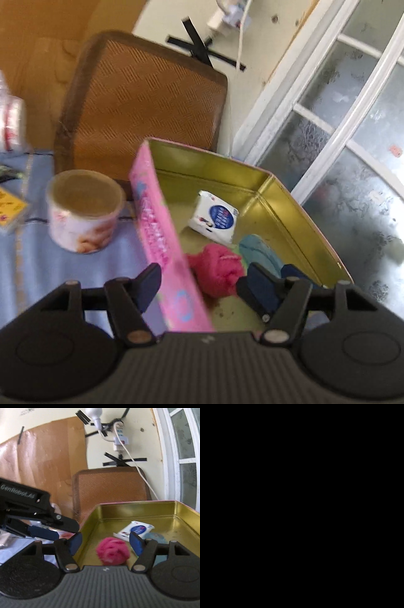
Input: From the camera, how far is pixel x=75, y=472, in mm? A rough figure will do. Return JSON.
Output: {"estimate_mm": 526}
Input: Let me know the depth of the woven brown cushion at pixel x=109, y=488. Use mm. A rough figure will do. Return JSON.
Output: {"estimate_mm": 506}
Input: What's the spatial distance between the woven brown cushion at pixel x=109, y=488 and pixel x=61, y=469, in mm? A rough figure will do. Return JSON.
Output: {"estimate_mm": 255}
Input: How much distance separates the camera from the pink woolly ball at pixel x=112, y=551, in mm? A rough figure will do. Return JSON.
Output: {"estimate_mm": 183}
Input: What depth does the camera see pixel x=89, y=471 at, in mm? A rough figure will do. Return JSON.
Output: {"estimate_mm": 511}
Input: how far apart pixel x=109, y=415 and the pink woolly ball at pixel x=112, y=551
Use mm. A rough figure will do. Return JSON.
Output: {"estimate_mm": 626}
